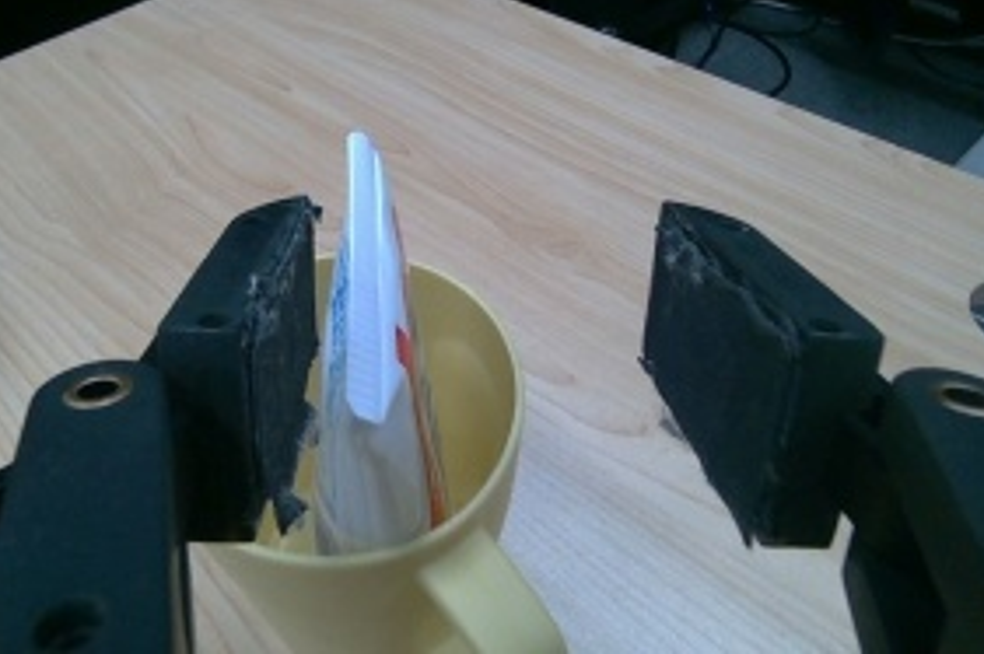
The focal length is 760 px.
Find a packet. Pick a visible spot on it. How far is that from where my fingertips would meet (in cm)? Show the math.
Where the fingertips would meet: at (482, 278), depth ≈ 11.2 cm
Packet: at (379, 323), depth ≈ 10.9 cm
Forward = object depth - fingertip depth = 10.9 - 11.2 = -0.3 cm
Right of the fingertips ≈ -1.5 cm
Down from the fingertips ≈ 0.6 cm
Total distance = √(forward² + right² + down²) = √((-0.3)² + (-1.5)² + 0.6²) = 1.6 cm
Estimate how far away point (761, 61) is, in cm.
165.7
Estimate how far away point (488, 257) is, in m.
0.34
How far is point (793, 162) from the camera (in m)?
0.39
